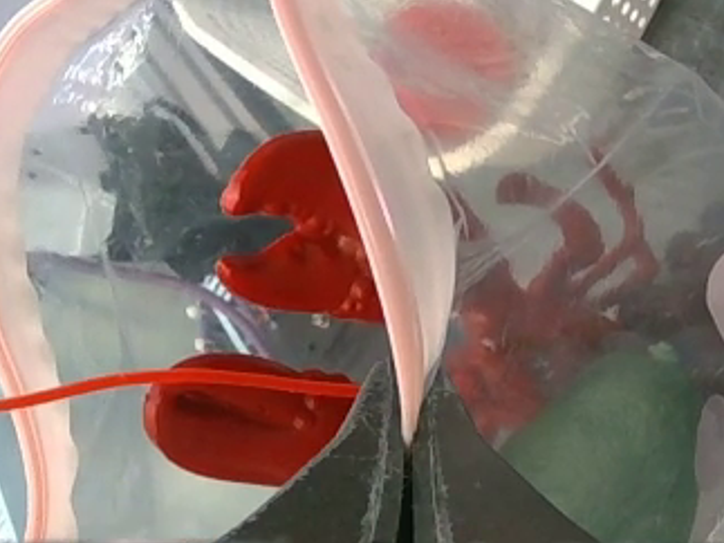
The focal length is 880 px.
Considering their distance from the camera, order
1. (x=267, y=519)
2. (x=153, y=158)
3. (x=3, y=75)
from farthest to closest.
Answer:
(x=153, y=158) > (x=3, y=75) > (x=267, y=519)

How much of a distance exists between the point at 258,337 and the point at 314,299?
0.071 feet

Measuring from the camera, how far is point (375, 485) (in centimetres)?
9.3

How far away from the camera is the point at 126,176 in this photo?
8.49 inches

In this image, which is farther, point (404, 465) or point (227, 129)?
point (227, 129)

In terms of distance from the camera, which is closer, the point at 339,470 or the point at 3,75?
the point at 339,470

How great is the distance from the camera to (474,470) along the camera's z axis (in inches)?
3.79

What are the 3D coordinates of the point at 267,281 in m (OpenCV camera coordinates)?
(-0.022, 0.002, 0.207)

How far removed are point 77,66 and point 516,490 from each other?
14.9cm

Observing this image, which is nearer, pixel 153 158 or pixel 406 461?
pixel 406 461

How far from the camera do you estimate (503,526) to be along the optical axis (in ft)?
0.264

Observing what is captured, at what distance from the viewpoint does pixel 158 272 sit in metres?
0.221

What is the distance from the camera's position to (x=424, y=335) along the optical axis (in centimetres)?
13.1

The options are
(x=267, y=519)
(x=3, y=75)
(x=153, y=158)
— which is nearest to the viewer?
(x=267, y=519)

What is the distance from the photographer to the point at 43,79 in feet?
0.647

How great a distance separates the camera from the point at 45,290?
0.215 m

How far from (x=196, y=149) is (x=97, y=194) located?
0.088 feet

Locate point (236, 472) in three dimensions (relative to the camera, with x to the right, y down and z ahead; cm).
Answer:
(-2.8, 4.5, 19.8)

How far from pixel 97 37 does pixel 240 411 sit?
87 millimetres

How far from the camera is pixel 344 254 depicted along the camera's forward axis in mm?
204

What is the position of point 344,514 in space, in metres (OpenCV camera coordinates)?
(-0.002, 0.024, 0.085)

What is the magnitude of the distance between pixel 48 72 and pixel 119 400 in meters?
0.076

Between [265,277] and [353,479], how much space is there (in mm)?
116
